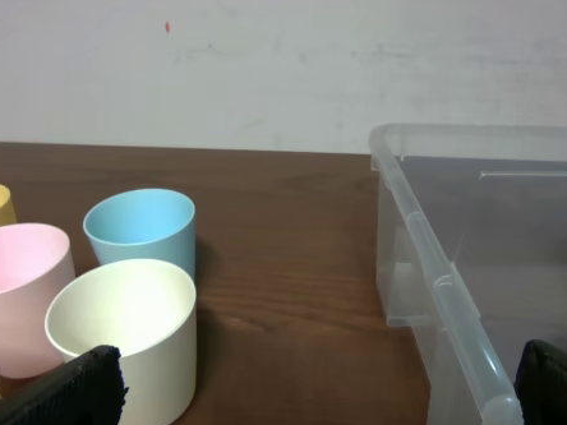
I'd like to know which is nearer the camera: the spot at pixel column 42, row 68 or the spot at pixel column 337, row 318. the spot at pixel column 337, row 318
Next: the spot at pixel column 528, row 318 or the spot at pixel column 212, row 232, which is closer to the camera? the spot at pixel column 528, row 318
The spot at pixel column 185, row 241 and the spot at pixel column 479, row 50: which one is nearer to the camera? the spot at pixel column 185, row 241
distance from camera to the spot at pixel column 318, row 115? around 0.567 m
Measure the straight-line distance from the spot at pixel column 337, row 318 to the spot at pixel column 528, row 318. around 0.155 m
